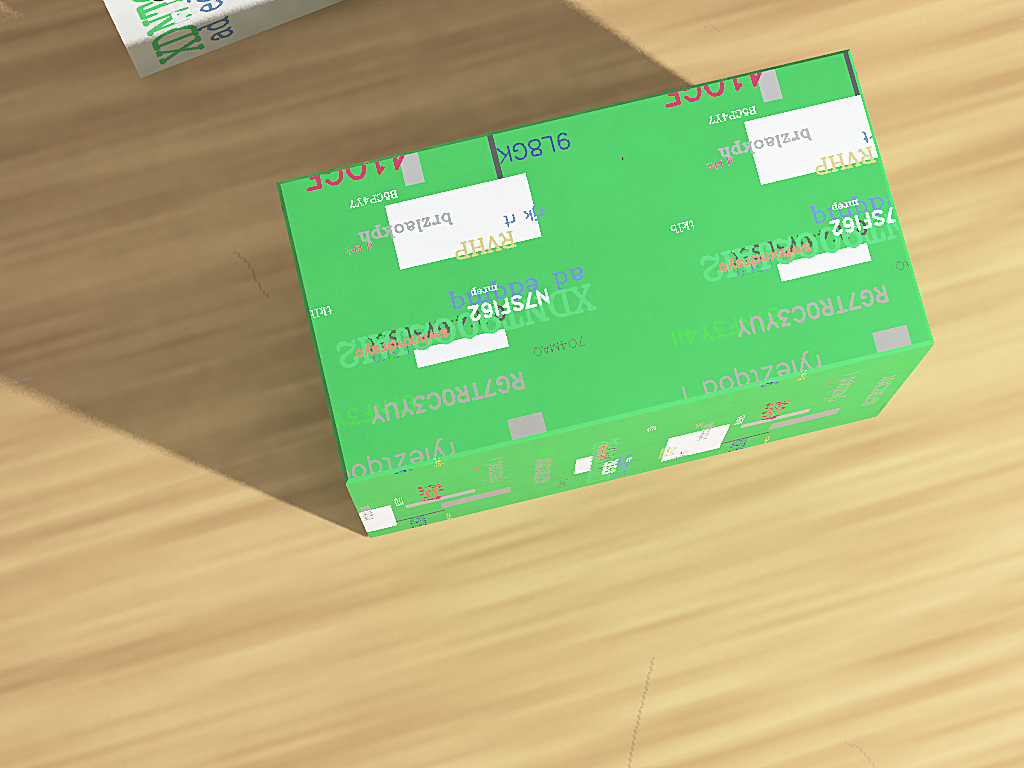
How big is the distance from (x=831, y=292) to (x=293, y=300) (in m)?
0.14

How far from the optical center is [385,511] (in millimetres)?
502

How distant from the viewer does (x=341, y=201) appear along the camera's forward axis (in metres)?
0.47

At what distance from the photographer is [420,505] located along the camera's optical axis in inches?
19.88

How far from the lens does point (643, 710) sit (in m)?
0.53

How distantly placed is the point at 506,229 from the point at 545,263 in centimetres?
1.0

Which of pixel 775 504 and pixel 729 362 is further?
pixel 775 504

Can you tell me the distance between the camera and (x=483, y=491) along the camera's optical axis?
1.663 ft

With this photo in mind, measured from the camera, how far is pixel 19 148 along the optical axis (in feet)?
1.81

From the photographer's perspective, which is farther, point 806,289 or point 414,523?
point 414,523

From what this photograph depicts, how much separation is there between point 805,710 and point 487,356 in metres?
0.12

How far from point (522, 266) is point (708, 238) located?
3.7cm

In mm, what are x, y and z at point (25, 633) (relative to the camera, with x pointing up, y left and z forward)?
(-56, 109, 529)

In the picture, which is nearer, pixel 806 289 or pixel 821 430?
pixel 806 289

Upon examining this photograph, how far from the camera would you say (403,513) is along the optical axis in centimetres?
51.0

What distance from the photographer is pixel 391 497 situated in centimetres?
48.6

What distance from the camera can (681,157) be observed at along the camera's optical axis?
1.545 feet

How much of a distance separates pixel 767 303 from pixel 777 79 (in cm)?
4.6

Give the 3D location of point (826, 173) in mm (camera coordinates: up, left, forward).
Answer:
(42, -63, 470)

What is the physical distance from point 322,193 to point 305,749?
0.13 m

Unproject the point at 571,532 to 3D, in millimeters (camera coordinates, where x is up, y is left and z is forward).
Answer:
(-34, -13, 534)
